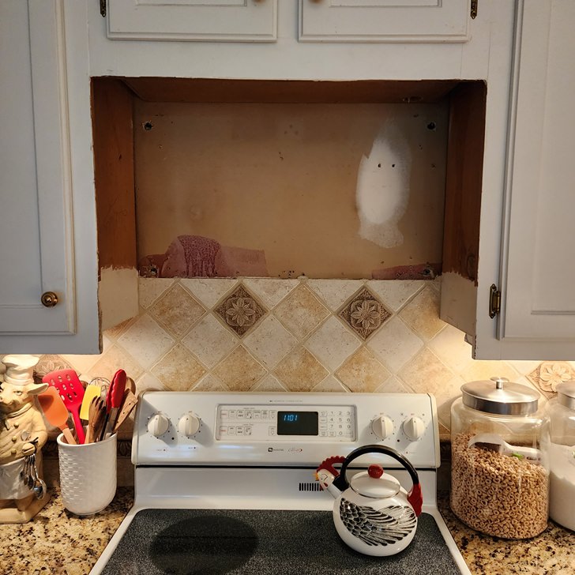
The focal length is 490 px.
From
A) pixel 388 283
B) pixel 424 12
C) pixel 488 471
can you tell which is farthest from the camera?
pixel 388 283

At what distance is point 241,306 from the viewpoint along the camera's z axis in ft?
4.23

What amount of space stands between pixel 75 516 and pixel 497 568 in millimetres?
931

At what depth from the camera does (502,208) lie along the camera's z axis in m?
0.95

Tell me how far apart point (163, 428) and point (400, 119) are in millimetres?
963

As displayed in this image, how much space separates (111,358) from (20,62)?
2.38 ft

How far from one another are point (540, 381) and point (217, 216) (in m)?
0.95

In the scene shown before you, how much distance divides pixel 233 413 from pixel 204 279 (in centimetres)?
35

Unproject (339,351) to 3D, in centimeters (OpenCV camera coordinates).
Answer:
(14, 17, 129)

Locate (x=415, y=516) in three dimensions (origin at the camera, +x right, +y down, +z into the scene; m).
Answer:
(0.26, 0.47, 1.01)

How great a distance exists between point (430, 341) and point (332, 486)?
46 centimetres

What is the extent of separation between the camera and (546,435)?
1150 millimetres

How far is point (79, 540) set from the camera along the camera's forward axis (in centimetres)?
106

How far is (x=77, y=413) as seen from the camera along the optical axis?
46.4 inches

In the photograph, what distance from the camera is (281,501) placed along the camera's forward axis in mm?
1186

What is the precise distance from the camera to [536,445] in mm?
1168

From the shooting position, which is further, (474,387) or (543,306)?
(474,387)

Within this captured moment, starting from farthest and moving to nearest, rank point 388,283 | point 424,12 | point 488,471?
point 388,283 → point 488,471 → point 424,12

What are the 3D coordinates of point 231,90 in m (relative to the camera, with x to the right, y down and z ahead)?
(-0.13, -0.44, 1.10)

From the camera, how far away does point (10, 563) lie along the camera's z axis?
0.98 m

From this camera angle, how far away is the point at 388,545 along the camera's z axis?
976 millimetres

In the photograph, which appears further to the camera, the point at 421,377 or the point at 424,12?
the point at 421,377

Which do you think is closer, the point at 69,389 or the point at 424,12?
the point at 424,12
